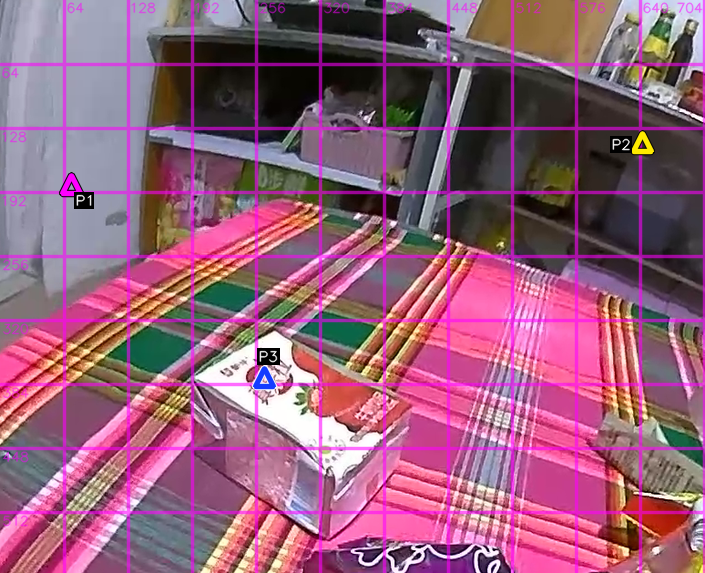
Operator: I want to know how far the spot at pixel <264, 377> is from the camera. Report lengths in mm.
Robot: ~213 mm
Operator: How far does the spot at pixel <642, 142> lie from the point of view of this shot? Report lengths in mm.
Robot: ~1157 mm
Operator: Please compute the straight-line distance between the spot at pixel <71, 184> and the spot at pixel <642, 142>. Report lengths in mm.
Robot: ~1287 mm
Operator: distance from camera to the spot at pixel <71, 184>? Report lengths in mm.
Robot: ~1166 mm
